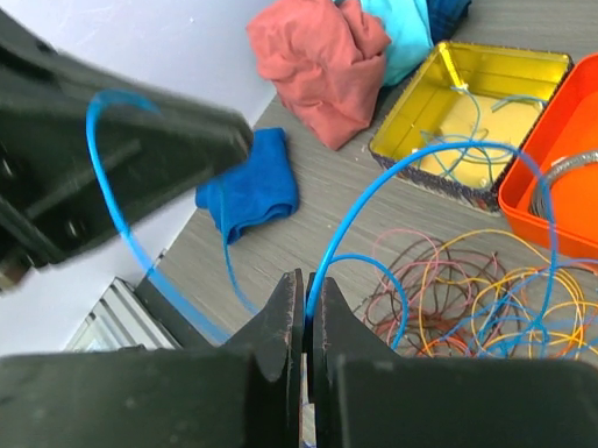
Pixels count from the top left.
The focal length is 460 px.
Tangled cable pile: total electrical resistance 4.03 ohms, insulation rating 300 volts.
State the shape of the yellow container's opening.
Rectangular
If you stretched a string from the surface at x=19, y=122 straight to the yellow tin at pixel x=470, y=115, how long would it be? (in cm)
50.4cm
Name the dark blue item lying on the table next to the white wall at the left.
A folded cloth
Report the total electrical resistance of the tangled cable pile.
The total electrical resistance of the tangled cable pile is 4.03 ohms.
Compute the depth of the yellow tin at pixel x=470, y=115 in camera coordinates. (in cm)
54.7cm
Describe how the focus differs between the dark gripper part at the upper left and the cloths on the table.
The gripper part at the upper left is blurry, while the cloths are noticeably sharper.
